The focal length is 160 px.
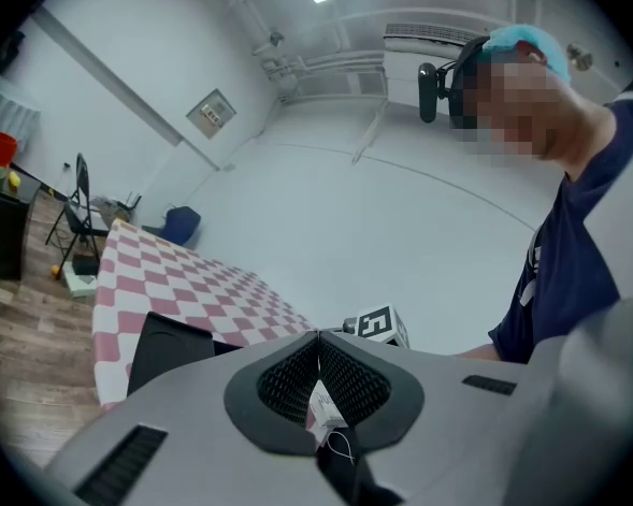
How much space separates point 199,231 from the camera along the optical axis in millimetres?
1812

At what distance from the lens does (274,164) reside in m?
1.67

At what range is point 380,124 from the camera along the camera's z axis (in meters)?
1.37

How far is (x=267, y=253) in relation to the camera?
1.32 meters

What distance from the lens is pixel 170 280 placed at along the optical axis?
440 millimetres

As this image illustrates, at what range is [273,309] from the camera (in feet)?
2.76

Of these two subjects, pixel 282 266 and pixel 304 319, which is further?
pixel 282 266

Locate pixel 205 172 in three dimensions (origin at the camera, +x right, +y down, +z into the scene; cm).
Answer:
(-155.8, -112.9, 188.3)

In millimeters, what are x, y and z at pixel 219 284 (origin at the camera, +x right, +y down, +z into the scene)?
(-457, 149, 698)

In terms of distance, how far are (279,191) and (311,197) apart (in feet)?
1.19

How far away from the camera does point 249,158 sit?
1.94 meters

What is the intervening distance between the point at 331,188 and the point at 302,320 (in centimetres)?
103.7

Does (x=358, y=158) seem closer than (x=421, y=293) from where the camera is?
No

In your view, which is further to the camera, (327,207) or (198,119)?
(198,119)

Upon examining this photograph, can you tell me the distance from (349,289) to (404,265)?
37.5cm

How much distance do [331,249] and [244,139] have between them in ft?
7.38

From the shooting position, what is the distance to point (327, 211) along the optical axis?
1240mm

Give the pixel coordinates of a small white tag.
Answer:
(325, 406)
